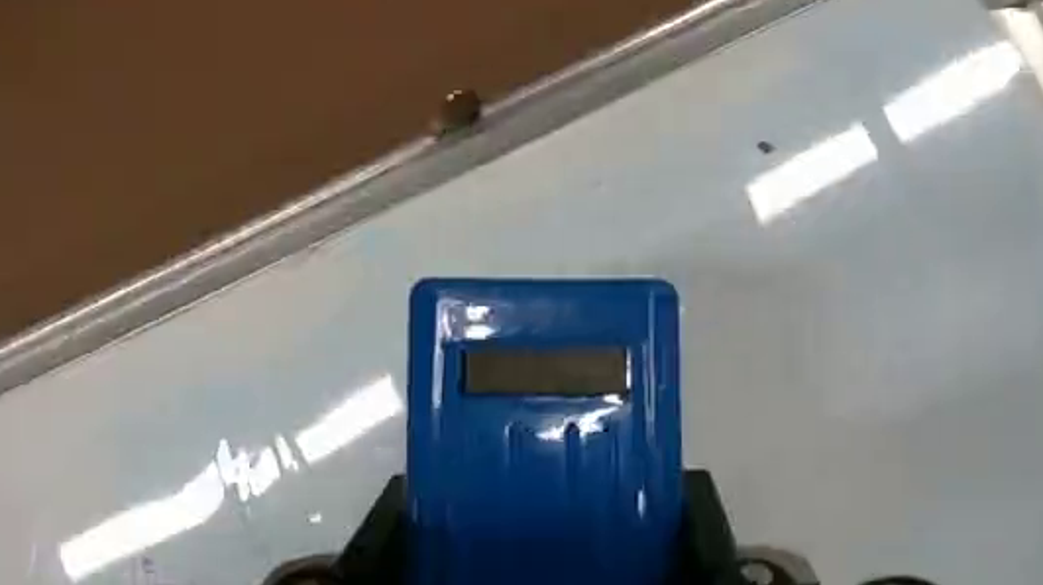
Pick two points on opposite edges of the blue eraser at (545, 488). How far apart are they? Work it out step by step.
Actual span ≈ 4.9 cm
Edge pixels: (403, 488), (688, 488)
Span in the image = 688 − 403 = 285 px
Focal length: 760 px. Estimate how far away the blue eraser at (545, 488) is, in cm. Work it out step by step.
Distance from the camera = focal length × actual span ÷ span in the image = 760 × 4.9 ÷ 285 = 13.1 cm
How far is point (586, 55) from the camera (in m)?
0.244
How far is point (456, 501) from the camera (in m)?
0.128
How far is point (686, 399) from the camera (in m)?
0.222
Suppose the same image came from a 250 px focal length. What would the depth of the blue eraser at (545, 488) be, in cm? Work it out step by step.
Distance from the camera = focal length × actual span ÷ span in the image = 250 × 4.9 ÷ 285 = 4.3 cm
